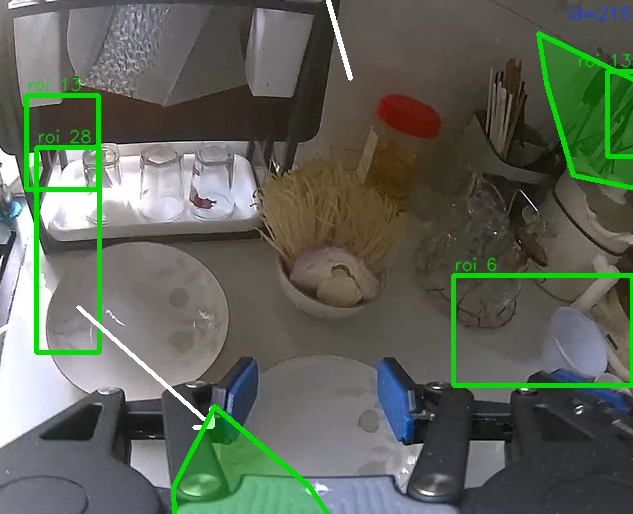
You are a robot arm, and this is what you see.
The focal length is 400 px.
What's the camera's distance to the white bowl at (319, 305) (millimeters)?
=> 381 millimetres
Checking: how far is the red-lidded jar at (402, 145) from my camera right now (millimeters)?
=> 520 millimetres
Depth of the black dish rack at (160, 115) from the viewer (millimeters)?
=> 393 millimetres
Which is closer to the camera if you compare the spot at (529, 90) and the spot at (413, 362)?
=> the spot at (413, 362)
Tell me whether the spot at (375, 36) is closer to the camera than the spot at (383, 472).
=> no
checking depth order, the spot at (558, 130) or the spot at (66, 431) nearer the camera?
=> the spot at (66, 431)
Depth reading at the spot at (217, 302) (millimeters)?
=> 387 millimetres
